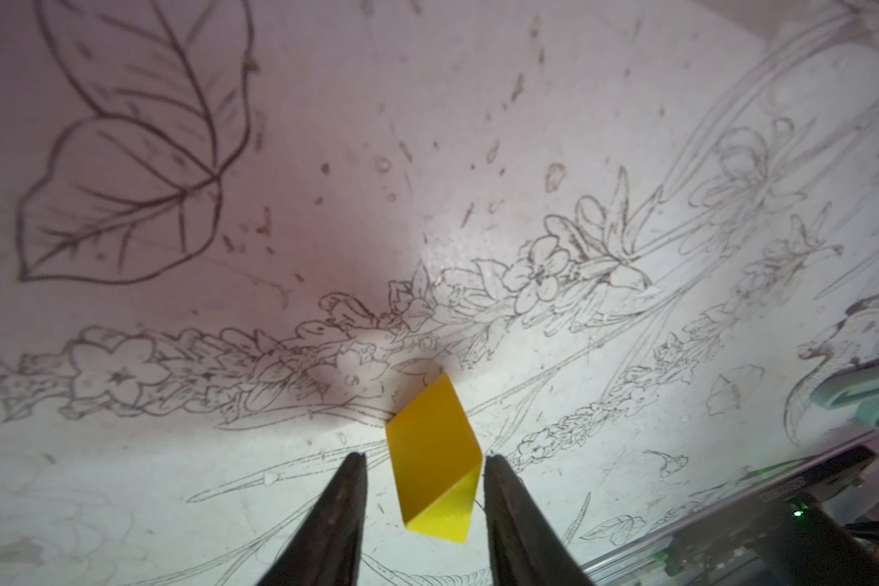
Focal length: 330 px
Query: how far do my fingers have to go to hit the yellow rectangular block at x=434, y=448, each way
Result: Right 0.002 m; up 0.007 m; forward 0.002 m.
